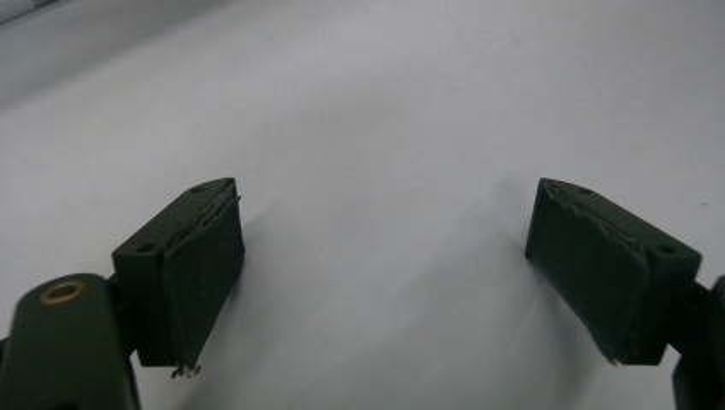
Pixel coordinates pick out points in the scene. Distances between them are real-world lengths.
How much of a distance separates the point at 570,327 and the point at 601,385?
0.047ft

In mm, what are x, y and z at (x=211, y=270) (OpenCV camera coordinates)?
(-31, 13, 76)

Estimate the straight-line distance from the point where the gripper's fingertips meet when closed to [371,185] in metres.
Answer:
0.006

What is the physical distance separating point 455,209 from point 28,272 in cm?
12.0

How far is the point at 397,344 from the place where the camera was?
0.094 m

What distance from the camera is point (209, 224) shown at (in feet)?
0.242

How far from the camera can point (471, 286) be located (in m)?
0.100

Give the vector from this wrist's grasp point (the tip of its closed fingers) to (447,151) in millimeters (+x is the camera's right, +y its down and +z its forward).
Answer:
(22, -13, 12)

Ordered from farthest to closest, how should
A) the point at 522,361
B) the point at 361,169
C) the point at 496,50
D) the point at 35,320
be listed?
1. the point at 496,50
2. the point at 361,169
3. the point at 522,361
4. the point at 35,320

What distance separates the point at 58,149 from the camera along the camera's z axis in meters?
0.117

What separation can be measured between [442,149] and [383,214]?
30mm

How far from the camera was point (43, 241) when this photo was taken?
10.4 centimetres

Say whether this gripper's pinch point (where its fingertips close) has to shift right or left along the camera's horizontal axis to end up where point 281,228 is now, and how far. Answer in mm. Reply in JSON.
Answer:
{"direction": "left", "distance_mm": 28}

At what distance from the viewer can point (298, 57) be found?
13.6 cm

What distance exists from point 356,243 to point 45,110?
0.115 m

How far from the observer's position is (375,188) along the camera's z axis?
0.371 ft

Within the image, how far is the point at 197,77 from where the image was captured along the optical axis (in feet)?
0.431

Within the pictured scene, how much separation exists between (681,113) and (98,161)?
195 millimetres

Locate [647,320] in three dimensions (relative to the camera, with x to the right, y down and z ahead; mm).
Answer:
(47, 19, 61)

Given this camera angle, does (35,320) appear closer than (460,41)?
Yes

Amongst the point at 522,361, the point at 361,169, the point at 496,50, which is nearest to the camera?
the point at 522,361

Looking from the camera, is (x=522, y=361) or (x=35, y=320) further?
(x=522, y=361)

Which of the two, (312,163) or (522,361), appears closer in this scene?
(522,361)

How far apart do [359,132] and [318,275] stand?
1.94 inches

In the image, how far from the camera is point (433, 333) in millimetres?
95

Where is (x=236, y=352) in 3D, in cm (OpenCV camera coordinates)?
(-3.1, 3.7, 9.2)

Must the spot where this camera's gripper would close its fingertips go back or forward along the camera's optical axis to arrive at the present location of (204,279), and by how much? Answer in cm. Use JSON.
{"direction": "back", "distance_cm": 3.5}
